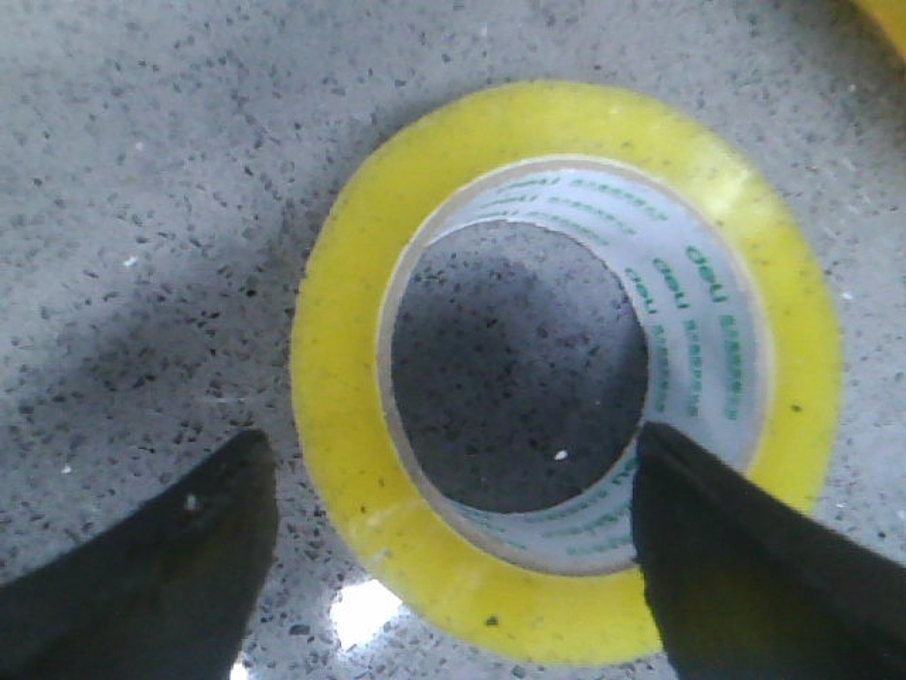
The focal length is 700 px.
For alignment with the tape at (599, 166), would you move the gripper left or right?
right
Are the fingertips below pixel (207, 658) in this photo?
no
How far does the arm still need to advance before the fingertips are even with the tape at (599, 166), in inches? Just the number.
1.7
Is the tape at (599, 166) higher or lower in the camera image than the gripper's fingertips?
higher
